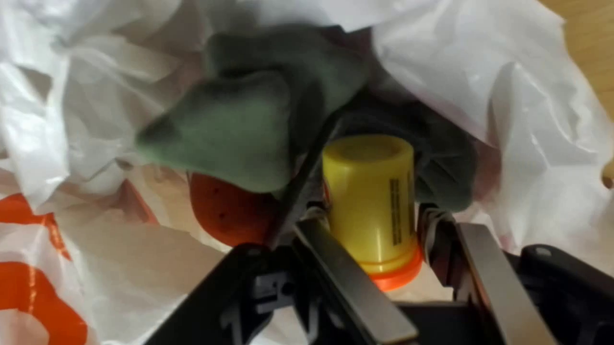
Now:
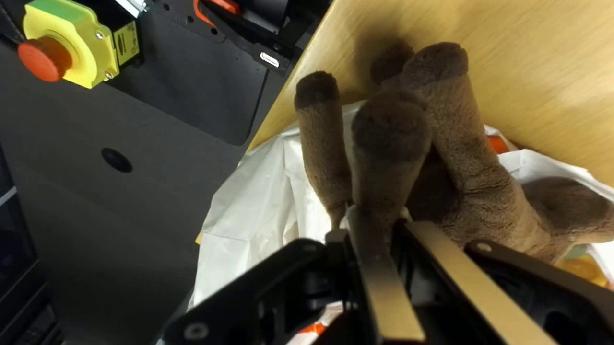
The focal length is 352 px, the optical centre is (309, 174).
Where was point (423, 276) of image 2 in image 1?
on the gripper
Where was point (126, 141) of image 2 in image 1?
out of view
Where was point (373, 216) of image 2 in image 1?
on the gripper
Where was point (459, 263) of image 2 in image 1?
on the gripper
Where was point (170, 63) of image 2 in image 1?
out of view
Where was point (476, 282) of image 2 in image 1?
on the gripper
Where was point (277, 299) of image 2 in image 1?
on the gripper
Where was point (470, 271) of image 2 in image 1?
on the gripper
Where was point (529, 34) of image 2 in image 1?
out of view
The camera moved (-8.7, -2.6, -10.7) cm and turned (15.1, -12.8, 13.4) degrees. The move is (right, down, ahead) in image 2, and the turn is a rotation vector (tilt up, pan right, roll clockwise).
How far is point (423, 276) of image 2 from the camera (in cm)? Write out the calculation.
In image 1: it moves with the camera, so can't triangulate
Depth by eye ≈ 12.0 cm
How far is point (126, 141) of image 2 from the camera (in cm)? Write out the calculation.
In image 1: out of view, so can't triangulate
Depth by eye ≈ 173.2 cm
